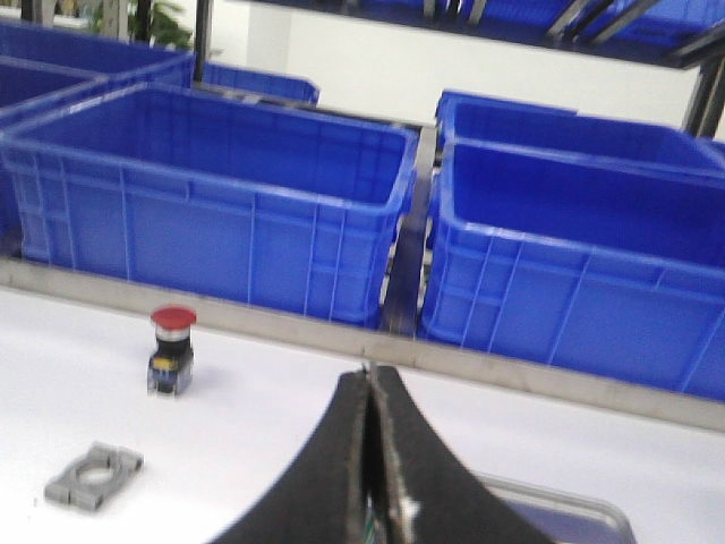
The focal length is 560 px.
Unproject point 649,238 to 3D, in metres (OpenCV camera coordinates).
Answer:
(0.429, -0.030, 0.830)

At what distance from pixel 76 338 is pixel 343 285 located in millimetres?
276

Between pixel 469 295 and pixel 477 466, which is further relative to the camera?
pixel 469 295

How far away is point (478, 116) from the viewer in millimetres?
1086

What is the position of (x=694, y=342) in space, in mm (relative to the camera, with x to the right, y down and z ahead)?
(334, 83, 559)

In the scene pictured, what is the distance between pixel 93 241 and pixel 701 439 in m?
0.675

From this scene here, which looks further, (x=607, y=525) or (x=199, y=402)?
(x=199, y=402)

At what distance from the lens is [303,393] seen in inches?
21.17

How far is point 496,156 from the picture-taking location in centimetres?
81.6

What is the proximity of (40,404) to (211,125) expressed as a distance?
0.503 meters

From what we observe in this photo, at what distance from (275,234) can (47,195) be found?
0.250 m

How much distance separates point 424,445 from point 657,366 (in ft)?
1.921

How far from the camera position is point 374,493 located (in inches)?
3.73

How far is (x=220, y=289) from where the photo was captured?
622 mm

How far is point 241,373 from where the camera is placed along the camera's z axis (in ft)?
1.819

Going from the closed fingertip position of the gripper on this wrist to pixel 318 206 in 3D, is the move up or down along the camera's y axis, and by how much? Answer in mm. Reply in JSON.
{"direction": "up", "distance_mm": 84}

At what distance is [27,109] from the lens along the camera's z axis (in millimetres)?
675

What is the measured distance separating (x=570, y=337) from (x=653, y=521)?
183 millimetres

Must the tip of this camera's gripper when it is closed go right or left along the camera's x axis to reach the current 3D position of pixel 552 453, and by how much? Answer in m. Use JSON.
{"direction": "right", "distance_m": 0.174}

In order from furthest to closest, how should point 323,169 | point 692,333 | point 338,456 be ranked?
point 323,169 → point 692,333 → point 338,456

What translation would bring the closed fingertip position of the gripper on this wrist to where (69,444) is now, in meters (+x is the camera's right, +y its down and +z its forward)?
(-0.224, 0.110, 0.314)

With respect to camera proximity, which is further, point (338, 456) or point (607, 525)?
point (607, 525)

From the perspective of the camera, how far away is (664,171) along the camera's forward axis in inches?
31.43

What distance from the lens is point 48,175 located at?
0.584m

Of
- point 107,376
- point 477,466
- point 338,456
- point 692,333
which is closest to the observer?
point 338,456

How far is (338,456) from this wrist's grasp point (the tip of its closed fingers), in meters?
0.037

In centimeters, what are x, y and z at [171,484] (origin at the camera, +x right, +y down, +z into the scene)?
(-13.7, 16.4, 41.0)
